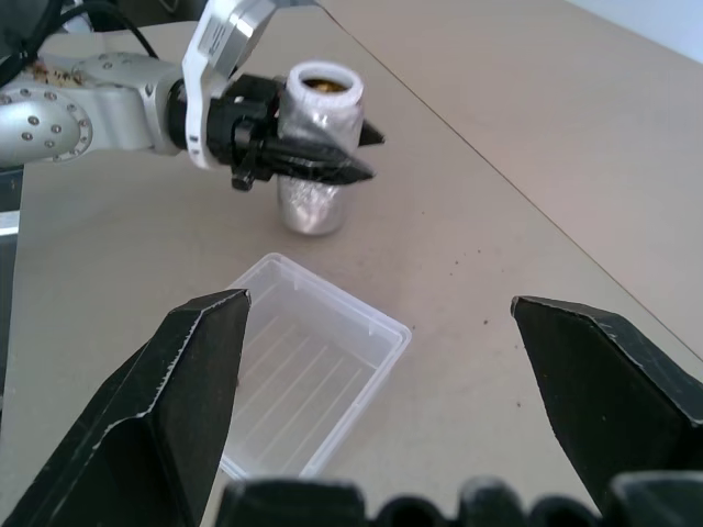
> In this image, is the point at (75, 337) over 59 cm away from the camera?
No.
> In this image, is the point at (51, 291) over 50 cm away from the camera?
No.
> In this image, is the point at (435, 399) over 40 cm away from the camera?
No.
> In this image, is the point at (534, 98) over 100 cm away from the camera?
No.
> In this image, is the point at (269, 357) over 50 cm away from the camera?
No.
> In this image, is the point at (581, 366) over 18 cm away from the camera?
No.
> Could you work out the distance between the point at (534, 98) and the point at (435, 399)?
40 cm.
> What distance separates the point at (683, 178) from the point at (581, 366)?
44 cm.
